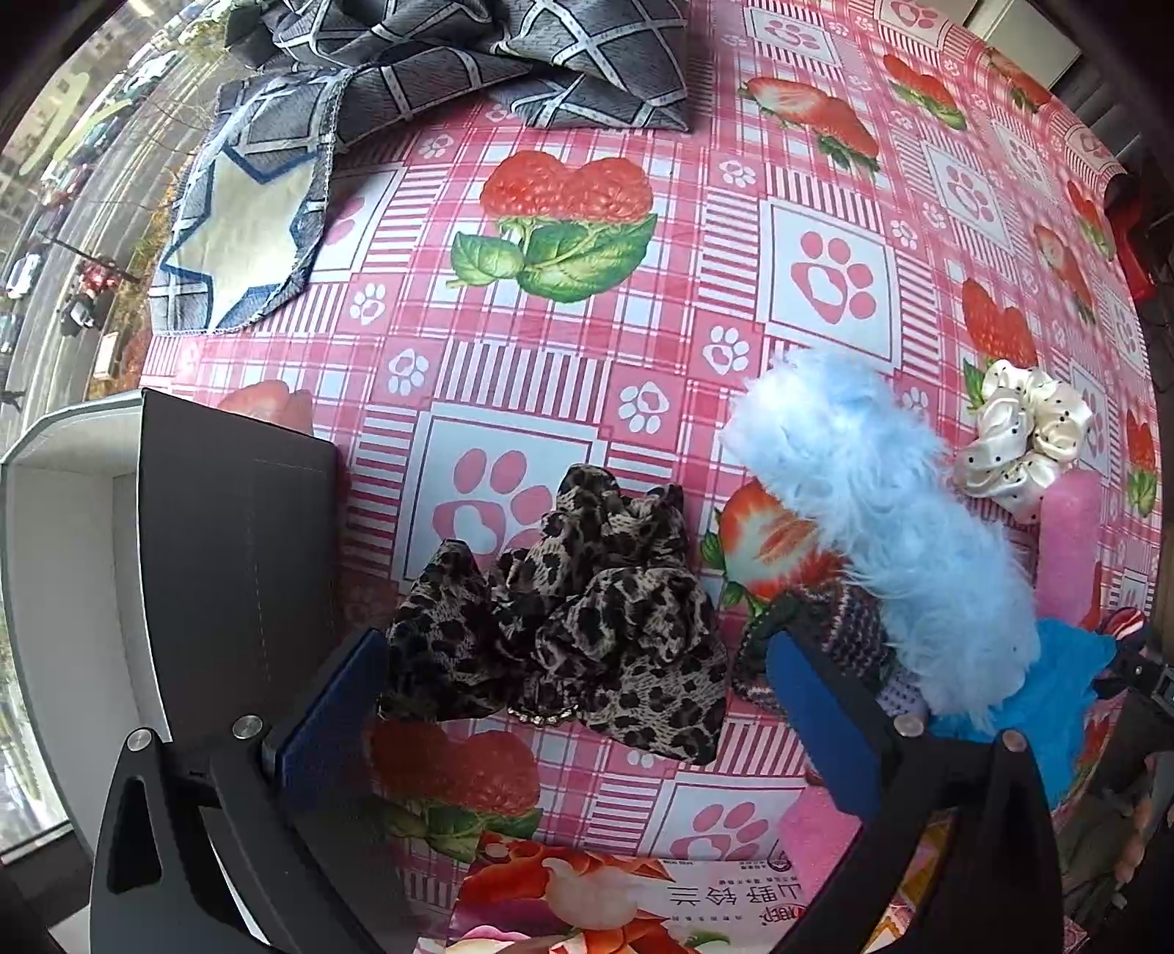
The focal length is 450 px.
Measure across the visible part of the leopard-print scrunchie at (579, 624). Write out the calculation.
True size ≈ 8.7 cm
Edge pixels: (417, 578), (717, 626)
Size in pixels = √((717 - 417)² + (626 - 578)²) = 304 px
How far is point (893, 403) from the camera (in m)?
0.105
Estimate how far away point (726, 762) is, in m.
0.151
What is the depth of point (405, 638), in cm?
11.6
